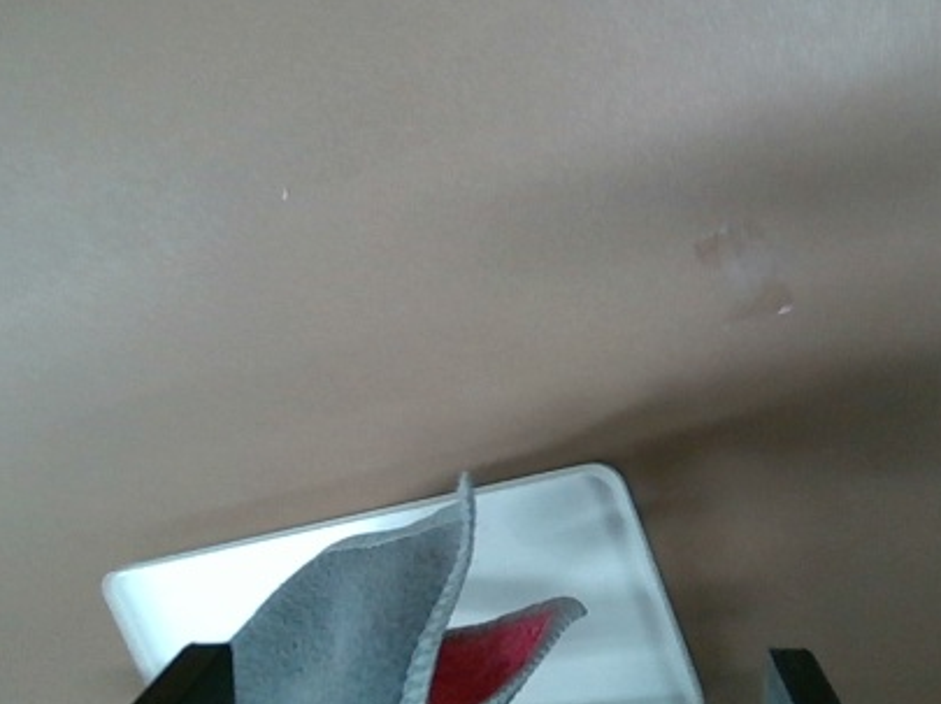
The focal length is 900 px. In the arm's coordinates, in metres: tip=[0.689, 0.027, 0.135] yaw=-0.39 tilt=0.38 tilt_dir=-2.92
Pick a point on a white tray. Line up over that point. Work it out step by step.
White tray: at (556, 533)
Going straight down, the gripper lands at: (664, 389)
Gap right in the picture: about -0.035 m
Gap up in the picture: about -0.056 m
Picture right, in the arm's axes = (cos(yaw), sin(yaw)) = (cos(-0.39), sin(-0.39)) = (0.925, -0.380)
Picture up, in the arm's axes = (-sin(yaw), cos(yaw)) = (0.380, 0.925)
Move = gap right * picture right + gap up * picture up = -0.035 * (0.925, -0.380) + (-0.056) * (0.380, 0.925) = (-0.054, -0.039) m
Goal = tip + move = (0.689, 0.027) + (-0.054, -0.039) = (0.635, -0.012) m
Length of the move = sqrt((-0.054)^2 + (-0.039)^2) = 0.067 m
Already lined up (within 0.02 m)? 0.067 >= 0.02, so no
